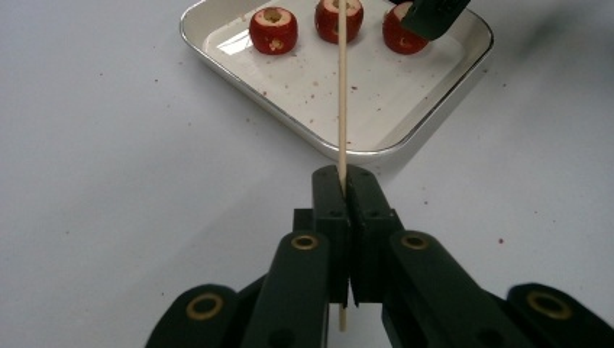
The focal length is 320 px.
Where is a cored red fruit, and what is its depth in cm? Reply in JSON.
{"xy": [274, 25], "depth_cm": 17.9}
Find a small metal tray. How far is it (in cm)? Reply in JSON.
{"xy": [407, 90], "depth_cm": 18.5}
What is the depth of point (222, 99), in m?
0.18
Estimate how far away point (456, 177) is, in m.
0.16
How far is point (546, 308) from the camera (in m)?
0.05
